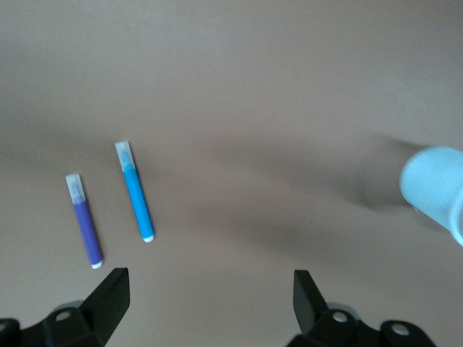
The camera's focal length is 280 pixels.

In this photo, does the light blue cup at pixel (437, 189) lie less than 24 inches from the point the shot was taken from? yes
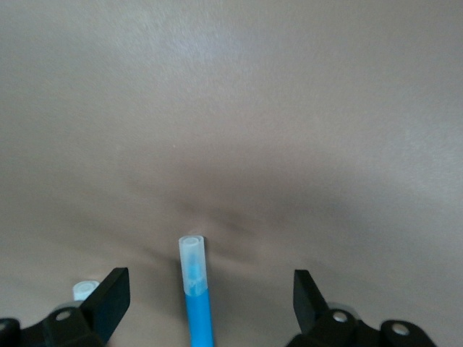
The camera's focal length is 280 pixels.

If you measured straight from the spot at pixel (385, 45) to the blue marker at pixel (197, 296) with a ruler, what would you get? 7.2 inches
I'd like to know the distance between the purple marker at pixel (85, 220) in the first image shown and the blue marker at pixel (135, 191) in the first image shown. 3.1 inches
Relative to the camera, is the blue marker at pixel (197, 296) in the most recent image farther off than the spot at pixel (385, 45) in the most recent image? yes
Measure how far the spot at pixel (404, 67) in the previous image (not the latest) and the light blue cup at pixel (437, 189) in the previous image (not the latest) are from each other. 5.3 inches
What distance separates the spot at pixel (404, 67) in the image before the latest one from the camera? 12.0 inches
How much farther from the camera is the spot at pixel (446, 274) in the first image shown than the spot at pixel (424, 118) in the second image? 8.8 inches
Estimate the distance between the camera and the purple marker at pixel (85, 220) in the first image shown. 14.0 inches
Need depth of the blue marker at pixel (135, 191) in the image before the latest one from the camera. 13.6 inches
